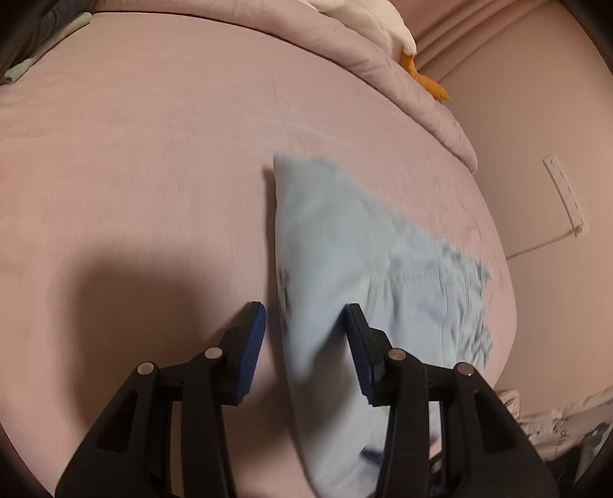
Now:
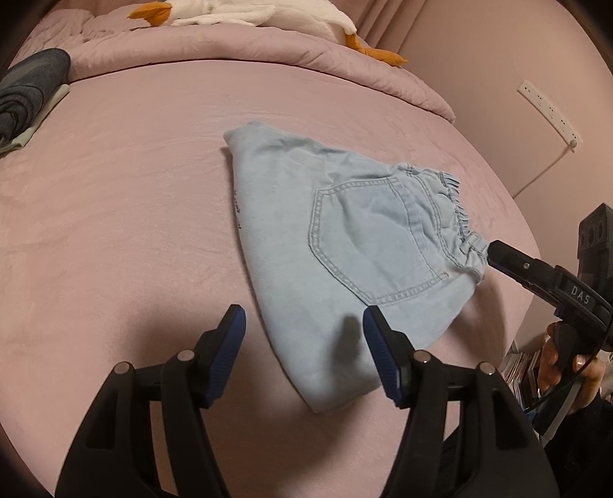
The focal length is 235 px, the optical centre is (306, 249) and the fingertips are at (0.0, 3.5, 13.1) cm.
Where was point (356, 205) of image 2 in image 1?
[407, 301]
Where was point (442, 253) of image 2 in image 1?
[456, 351]
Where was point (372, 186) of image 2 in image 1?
[426, 278]
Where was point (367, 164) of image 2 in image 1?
[426, 244]
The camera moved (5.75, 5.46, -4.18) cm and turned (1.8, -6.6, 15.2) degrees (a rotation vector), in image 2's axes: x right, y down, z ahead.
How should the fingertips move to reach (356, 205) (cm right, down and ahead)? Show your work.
Same point in image 1: (407, 301)
Lens distortion: too large to triangulate
Estimated depth ≈ 17.9 cm
Right of the camera ≈ 4.0 cm
Down from the camera ≈ -3.4 cm
Offset = (right, down, depth) - fingertips = (4.0, -3.4, 17.9) - (0.0, 3.5, 13.1) = (4.0, -6.9, 4.8) cm
If I closed now, would that point be between the fingertips? no
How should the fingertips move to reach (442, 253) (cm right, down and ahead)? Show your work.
Same point in image 1: (456, 351)
Lens distortion: too large to triangulate
Estimated depth ≈ 18.4 cm
Right of the camera ≈ 12.1 cm
Down from the camera ≈ 0.4 cm
Offset = (right, down, depth) - fingertips = (12.1, 0.4, 18.4) - (0.0, 3.5, 13.1) = (12.1, -3.1, 5.3) cm
If I closed now, would that point be between the fingertips? no
